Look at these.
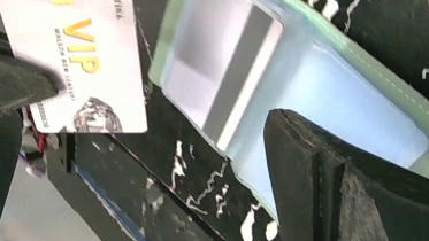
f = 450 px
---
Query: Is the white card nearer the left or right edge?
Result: left
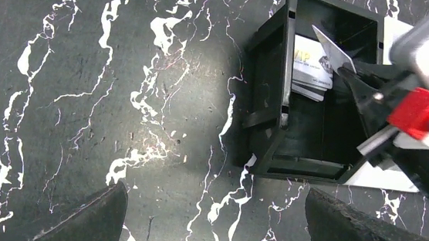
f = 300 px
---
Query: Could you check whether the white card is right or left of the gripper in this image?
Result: right
